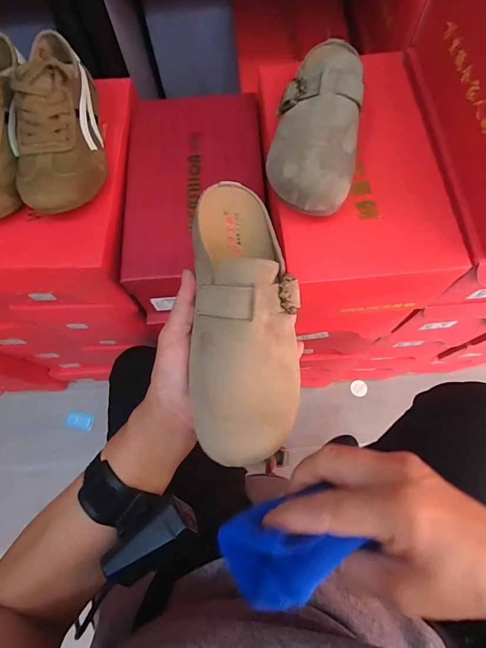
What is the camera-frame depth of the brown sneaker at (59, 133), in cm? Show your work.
Edge pixels: (56, 31), (61, 213)
Actual span across the line of sight ≈ 22.0 cm
Span in the image = √((61 − 56)² + (213 − 31)²) = 182 px
Focal length ≈ 350 px
Depth = focal length × actual span ÷ span in the image = 350 × 22.0 ÷ 182 = 42.3 cm
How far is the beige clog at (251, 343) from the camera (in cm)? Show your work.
Edge pixels: (245, 187), (245, 469)
Actual span across the line of sight ≈ 21.4 cm
Span in the image = 469 − 187 = 282 px
Depth = focal length × actual span ÷ span in the image = 350 × 21.4 ÷ 282 = 26.6 cm
